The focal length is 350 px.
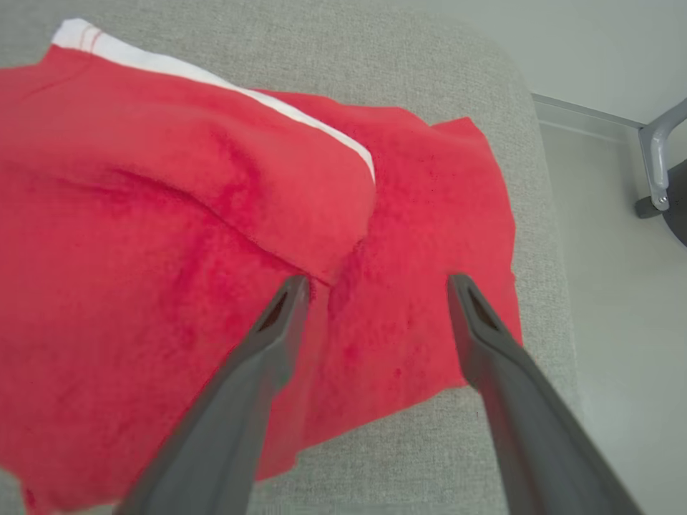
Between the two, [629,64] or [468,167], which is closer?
[468,167]

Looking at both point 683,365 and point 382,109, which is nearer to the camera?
point 382,109

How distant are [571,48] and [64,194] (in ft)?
2.544

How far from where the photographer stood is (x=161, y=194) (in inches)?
4.47

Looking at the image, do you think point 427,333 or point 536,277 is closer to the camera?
point 427,333

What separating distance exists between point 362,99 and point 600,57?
0.632m

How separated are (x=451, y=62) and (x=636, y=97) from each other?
2.171 feet

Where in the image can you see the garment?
(119, 250)

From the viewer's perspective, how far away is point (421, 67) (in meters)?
0.285

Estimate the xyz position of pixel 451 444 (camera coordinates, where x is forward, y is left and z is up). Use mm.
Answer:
(193, -59, -103)

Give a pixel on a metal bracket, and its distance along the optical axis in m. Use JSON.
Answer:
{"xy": [684, 107], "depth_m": 0.661}

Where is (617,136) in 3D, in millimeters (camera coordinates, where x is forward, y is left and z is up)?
(734, -600, 264)

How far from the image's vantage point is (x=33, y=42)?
0.210 metres

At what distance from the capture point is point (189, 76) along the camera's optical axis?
0.493ft

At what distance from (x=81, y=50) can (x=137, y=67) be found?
0.087 ft

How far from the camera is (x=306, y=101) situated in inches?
7.22

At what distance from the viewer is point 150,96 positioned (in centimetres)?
13.8

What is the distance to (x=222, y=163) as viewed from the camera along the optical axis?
11.5 centimetres

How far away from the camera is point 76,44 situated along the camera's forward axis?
5.99 inches
